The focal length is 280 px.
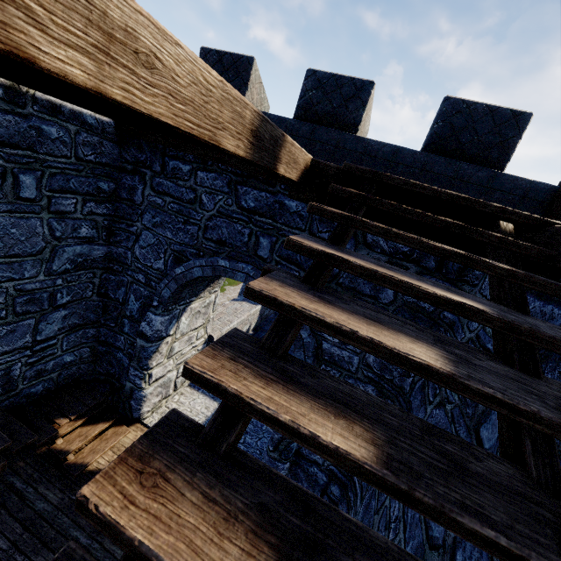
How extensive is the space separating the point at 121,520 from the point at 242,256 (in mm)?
4172

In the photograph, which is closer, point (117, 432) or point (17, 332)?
point (17, 332)

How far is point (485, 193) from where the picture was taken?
15.1 feet

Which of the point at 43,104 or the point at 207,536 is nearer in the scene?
the point at 207,536

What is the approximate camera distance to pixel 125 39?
0.73m

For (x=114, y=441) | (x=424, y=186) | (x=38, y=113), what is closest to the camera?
(x=424, y=186)

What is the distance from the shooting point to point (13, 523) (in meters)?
4.21

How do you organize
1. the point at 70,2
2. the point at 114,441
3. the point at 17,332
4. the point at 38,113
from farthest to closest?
the point at 114,441
the point at 17,332
the point at 38,113
the point at 70,2

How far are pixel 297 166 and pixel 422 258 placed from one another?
243 centimetres

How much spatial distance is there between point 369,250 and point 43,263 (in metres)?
5.23

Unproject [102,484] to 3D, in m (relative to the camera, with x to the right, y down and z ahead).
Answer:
(-0.44, 0.51, 0.70)

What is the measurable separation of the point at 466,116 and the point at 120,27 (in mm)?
5734

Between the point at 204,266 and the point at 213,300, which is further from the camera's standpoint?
the point at 213,300

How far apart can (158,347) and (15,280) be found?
8.30ft

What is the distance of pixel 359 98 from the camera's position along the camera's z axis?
5.19 m

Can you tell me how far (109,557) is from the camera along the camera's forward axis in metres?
4.19

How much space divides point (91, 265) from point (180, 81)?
18.5ft

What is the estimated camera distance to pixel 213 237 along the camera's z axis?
4816 mm

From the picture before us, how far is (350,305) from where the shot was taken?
4.23 feet

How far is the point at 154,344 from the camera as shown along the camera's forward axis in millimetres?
5609

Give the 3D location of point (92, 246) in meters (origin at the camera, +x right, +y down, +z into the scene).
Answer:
(-3.57, -0.64, 5.33)

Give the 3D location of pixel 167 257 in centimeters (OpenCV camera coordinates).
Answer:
(-211, -43, 524)

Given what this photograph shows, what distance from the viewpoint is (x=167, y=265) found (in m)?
5.28
